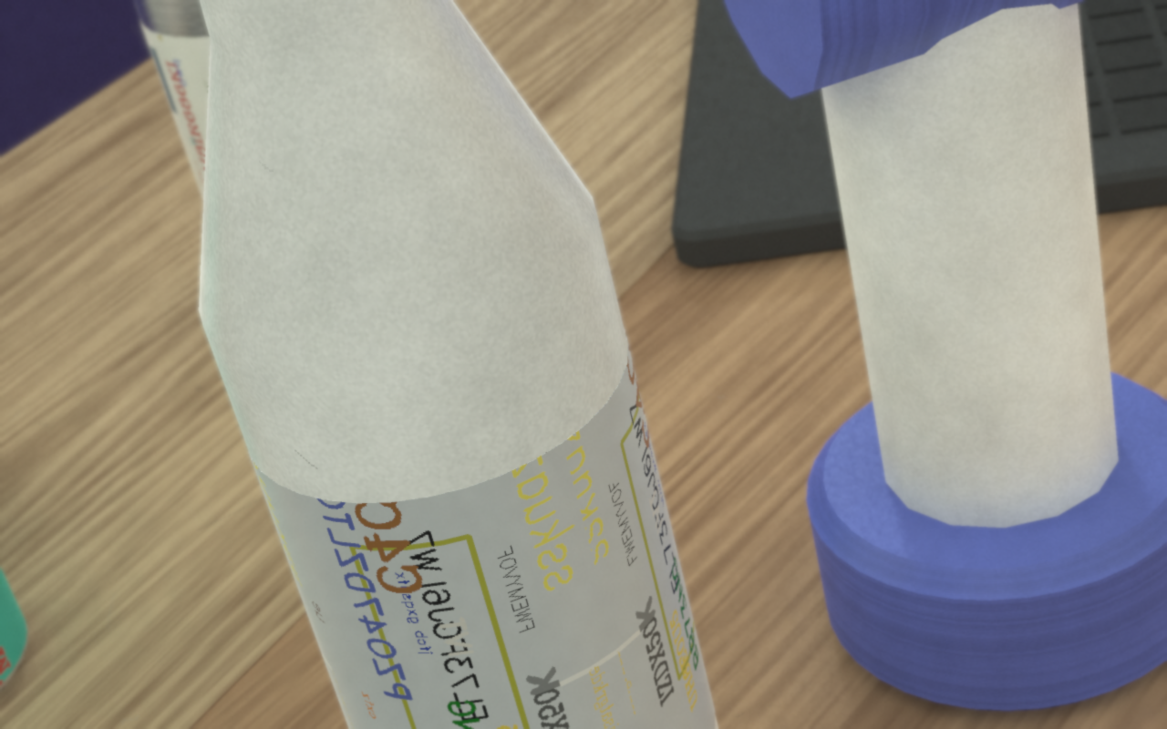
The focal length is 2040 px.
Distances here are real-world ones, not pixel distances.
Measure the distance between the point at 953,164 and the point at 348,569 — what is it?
12.3cm

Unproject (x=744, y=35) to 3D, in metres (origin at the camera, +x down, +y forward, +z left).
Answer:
(-0.057, 0.354, -0.028)

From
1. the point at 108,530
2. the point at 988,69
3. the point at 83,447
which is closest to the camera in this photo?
the point at 988,69

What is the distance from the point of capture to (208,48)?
53.4cm

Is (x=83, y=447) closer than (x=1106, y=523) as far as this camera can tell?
No

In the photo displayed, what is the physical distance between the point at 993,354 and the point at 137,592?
0.22m

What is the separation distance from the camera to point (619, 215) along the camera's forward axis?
1.937 ft

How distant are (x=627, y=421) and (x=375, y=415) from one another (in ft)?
0.14

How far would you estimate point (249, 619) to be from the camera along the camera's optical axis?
18.25 inches

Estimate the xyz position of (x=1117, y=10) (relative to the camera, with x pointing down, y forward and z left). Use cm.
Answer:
(-10.6, 60.7, -15.9)

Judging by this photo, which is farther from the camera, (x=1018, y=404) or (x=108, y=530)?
(x=108, y=530)

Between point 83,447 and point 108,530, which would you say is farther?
point 83,447

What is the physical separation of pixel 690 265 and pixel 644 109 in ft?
0.35

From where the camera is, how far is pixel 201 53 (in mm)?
536

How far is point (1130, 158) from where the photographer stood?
53.3 cm

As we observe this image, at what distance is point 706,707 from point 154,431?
0.25 metres

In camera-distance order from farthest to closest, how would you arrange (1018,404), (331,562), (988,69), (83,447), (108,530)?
(83,447)
(108,530)
(1018,404)
(988,69)
(331,562)

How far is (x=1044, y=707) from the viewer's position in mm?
382

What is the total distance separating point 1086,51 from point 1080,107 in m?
0.25

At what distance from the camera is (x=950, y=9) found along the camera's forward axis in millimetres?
319

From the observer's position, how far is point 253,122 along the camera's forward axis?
270 mm

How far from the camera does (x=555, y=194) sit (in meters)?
0.28

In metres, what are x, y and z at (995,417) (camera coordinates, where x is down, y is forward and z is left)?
(0.010, 0.367, -0.074)
